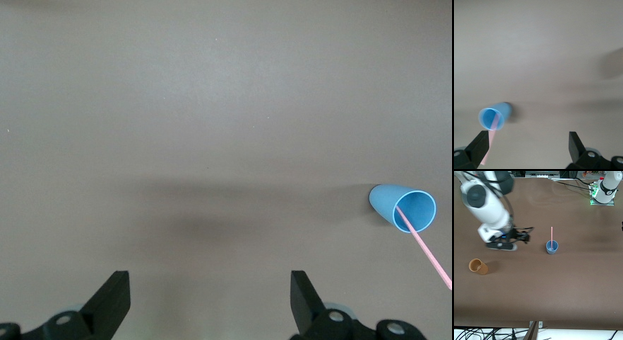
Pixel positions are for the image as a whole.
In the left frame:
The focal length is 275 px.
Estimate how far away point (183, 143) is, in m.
0.538
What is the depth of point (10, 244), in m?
0.567
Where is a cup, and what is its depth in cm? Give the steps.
Pixel: (406, 208)
Opposite edges: (397, 227), (406, 187)
Span in pixels = sqrt((406 - 397)^2 + (227 - 187)^2) = 41 px
Actual span: about 7.5 cm
Depth = focal length * actual span / span in pixels = 275 * 7.5 / 41 = 50.3 cm
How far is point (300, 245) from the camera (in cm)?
58.5
